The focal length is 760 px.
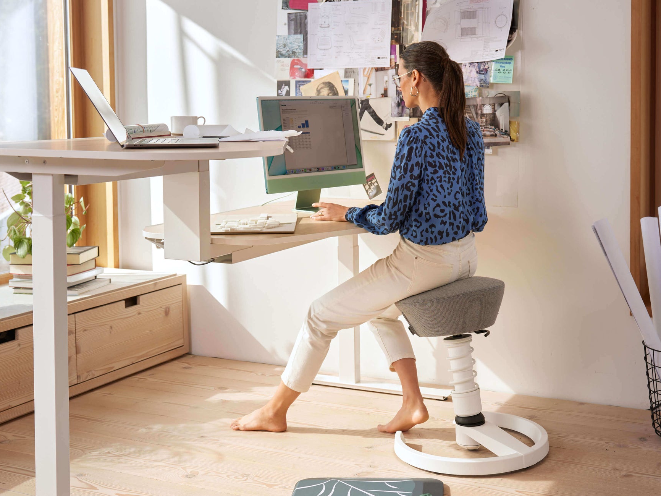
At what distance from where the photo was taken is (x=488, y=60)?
2697mm

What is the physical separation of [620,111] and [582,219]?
39 cm

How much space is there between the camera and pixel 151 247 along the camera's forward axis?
3.40m

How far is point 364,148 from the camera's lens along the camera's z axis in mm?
2965

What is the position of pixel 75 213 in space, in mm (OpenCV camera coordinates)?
(-1152, -154, 3425)

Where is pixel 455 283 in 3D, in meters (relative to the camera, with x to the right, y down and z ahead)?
(0.36, 0.10, 2.24)

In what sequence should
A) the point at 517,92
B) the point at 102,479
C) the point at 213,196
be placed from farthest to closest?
the point at 213,196 > the point at 517,92 > the point at 102,479

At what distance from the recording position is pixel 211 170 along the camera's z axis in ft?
10.6

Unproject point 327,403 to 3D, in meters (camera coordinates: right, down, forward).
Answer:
(-0.01, 0.56, 2.78)

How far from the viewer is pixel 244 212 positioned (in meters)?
2.61

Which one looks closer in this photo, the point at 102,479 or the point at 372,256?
the point at 102,479

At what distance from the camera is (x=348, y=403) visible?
277 cm

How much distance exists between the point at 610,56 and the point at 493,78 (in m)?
0.38

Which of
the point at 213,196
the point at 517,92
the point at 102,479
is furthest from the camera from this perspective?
the point at 213,196

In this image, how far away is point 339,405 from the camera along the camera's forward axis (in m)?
2.76

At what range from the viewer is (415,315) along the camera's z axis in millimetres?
2162

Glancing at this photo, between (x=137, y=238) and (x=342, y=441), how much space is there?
1.51 meters

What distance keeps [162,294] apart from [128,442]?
929 mm

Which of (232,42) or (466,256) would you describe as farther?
(232,42)

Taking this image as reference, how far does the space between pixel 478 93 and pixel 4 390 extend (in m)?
1.93

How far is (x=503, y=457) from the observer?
2172 millimetres

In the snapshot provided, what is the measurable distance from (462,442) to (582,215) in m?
0.94
